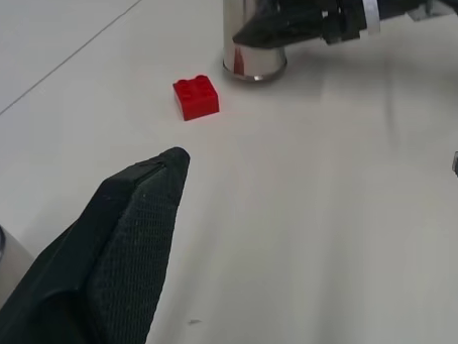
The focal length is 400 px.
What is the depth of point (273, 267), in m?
0.243
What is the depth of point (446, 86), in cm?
39.4
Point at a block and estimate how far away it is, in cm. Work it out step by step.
Location: (197, 97)
Edges: (177, 102), (215, 91)
Apparent size = sqrt((215 - 177)^2 + (102 - 91)^2) = 40 px
Real size: about 3.3 cm
Distance = focal length * real size / apparent size = 400 * 3.3 / 40 = 33.0 cm
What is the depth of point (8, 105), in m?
0.346
